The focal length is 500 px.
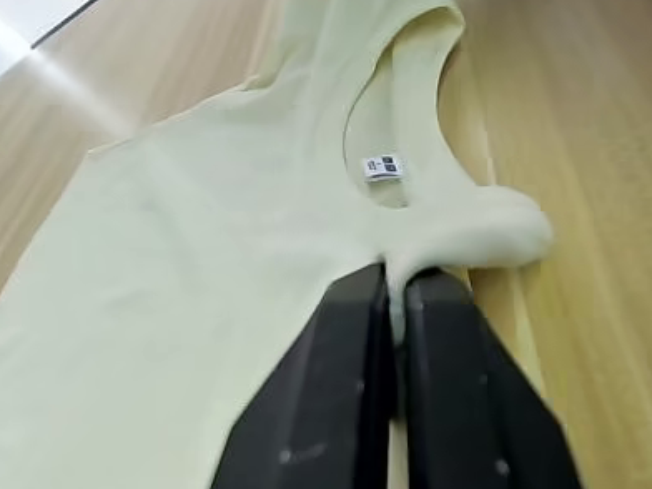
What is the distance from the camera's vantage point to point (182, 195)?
0.251 meters

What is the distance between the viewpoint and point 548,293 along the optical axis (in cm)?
14.5

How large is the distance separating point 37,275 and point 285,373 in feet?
0.906

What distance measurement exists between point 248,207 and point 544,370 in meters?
0.134

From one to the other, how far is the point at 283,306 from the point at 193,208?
0.294 feet

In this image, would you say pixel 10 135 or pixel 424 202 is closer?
pixel 424 202

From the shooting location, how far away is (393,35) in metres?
0.211

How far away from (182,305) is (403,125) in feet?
0.365

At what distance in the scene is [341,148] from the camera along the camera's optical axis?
0.198 meters

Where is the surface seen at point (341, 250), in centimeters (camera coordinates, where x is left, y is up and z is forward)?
(-0.5, -0.2, 16.4)

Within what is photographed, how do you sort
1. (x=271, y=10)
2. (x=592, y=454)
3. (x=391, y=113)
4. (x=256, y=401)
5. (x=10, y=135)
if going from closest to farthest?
1. (x=256, y=401)
2. (x=592, y=454)
3. (x=391, y=113)
4. (x=271, y=10)
5. (x=10, y=135)

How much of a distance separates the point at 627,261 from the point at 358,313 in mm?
103

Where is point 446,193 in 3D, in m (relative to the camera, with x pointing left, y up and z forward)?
(-0.038, 0.016, 0.154)

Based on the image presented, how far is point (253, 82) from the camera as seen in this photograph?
0.919 ft

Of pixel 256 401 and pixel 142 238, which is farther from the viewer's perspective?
pixel 142 238

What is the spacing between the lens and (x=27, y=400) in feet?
0.765

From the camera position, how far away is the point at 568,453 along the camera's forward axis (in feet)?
0.188

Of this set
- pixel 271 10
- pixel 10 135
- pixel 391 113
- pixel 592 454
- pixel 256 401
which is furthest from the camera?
pixel 10 135

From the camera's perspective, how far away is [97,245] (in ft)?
0.907

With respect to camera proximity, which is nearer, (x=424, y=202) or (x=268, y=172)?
(x=424, y=202)

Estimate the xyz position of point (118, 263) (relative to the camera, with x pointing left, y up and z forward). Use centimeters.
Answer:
(9.6, -0.9, 25.2)

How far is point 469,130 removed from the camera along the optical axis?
0.199 metres

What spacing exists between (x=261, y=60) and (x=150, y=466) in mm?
265
